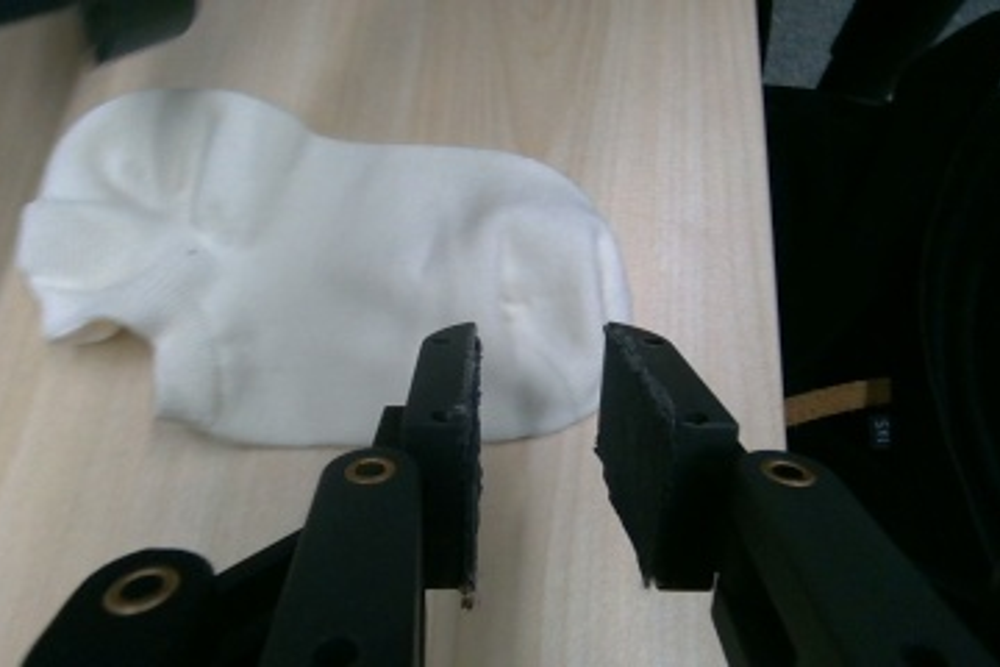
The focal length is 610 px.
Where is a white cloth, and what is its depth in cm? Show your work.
Location: (254, 240)
Opposite edges: (286, 443), (353, 142)
Apparent size = √((353 - 286)² + (443 - 142)²) = 308 px
Real size ≈ 8.5 cm
Depth = focal length × real size / apparent size = 610 × 8.5 / 308 = 16.8 cm
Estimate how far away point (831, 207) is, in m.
0.27
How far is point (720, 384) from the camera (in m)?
0.16
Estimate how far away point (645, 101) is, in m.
0.18
